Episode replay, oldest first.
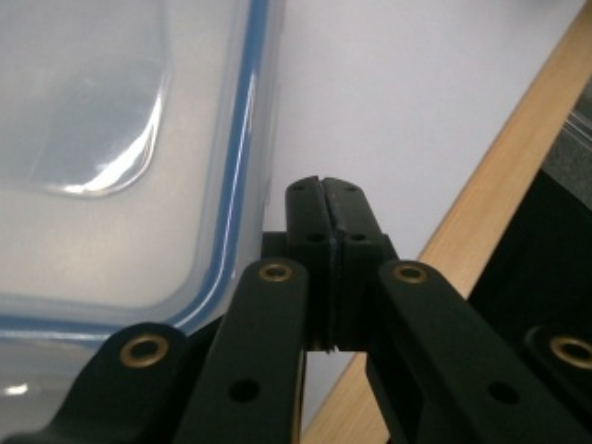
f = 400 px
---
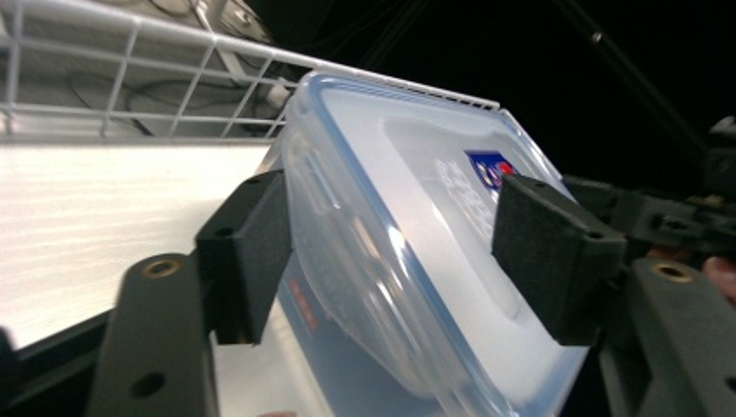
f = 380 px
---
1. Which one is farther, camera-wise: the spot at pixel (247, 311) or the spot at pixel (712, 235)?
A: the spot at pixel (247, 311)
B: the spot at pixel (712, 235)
B
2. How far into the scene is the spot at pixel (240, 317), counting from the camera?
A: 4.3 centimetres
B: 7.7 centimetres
B
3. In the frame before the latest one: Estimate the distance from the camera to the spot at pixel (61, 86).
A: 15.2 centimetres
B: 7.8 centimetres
A
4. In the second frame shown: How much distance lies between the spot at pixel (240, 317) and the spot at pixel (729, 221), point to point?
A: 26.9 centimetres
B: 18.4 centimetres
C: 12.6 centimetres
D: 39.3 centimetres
A
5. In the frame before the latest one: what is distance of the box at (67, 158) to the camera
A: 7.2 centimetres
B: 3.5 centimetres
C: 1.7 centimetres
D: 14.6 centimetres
D
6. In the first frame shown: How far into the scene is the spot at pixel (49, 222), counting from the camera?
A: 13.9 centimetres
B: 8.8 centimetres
A
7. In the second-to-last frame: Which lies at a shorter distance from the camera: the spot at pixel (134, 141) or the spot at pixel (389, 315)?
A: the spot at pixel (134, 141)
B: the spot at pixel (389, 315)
B
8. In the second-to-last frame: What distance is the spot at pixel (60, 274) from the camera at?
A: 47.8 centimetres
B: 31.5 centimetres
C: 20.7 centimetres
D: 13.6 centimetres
D
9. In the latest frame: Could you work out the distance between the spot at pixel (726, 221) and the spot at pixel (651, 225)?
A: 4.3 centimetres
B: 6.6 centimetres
A
